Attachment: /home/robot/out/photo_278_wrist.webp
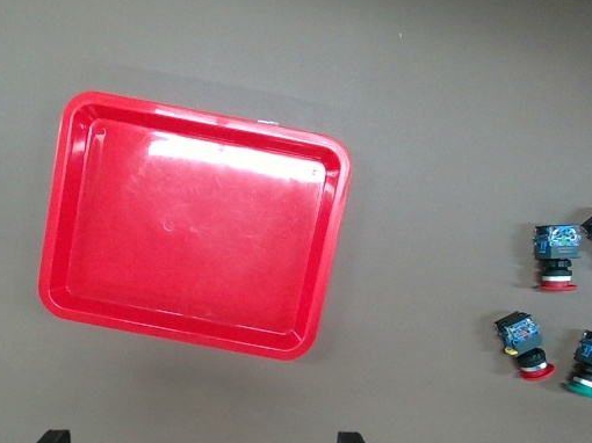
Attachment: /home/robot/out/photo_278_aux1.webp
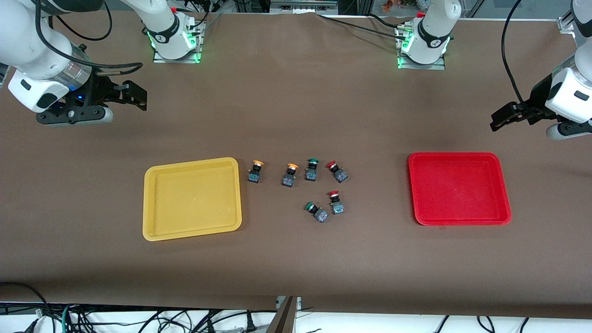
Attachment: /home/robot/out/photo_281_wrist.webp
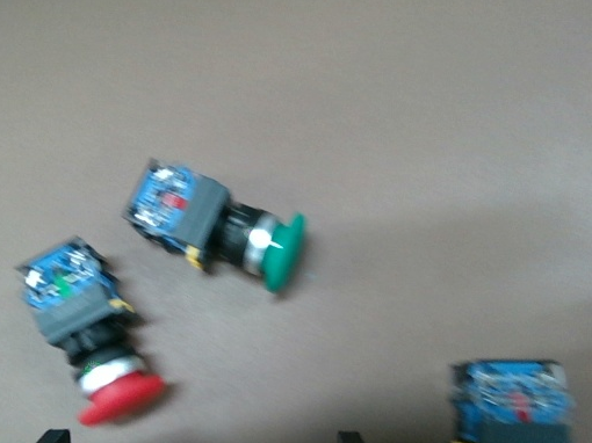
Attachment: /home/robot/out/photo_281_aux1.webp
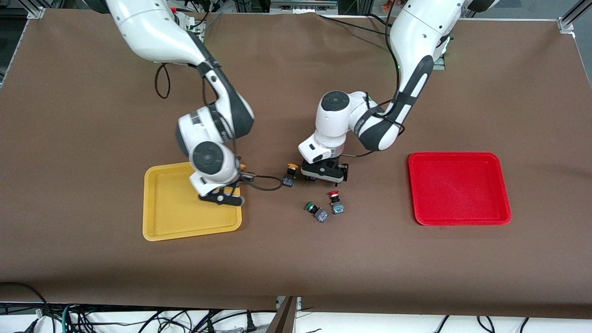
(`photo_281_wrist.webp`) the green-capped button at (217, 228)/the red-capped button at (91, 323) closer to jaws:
red-capped button
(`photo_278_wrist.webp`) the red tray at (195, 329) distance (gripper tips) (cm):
37.1
